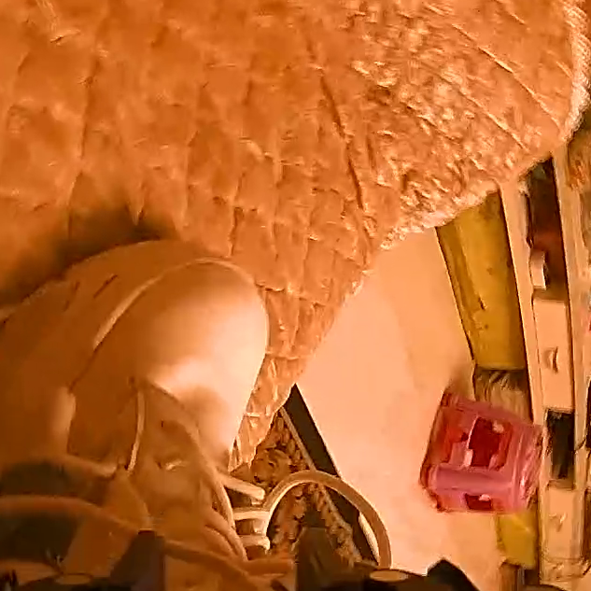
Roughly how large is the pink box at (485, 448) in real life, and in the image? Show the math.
True size: about 31.5 cm
Endpoints: (470, 510), (496, 405)
Size in the image = sqrt((496 - 470)^2 + (510 - 405)^2) = 108 px
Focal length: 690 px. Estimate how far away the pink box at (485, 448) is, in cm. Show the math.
Depth = focal length * true size / size in the image = 690 * 31.5 / 108 = 201.2 cm
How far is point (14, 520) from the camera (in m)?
0.193
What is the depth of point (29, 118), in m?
0.288
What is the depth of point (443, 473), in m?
1.878
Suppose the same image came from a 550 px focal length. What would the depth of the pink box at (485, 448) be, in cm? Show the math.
Depth = focal length * true size / size in the image = 550 * 31.5 / 108 = 160.4 cm
